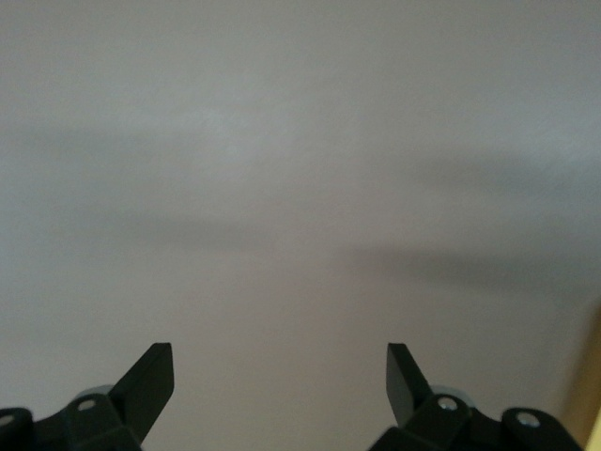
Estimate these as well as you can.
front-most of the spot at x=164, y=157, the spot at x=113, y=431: The spot at x=113, y=431.
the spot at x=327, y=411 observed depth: 42.6 cm.
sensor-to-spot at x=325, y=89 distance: 35.3 cm.
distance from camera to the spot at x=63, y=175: 42.8 cm.
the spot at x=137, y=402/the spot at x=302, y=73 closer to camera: The spot at x=137, y=402.
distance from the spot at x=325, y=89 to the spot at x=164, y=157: 18.8 cm.
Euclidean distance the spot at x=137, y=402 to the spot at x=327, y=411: 35.2 cm.
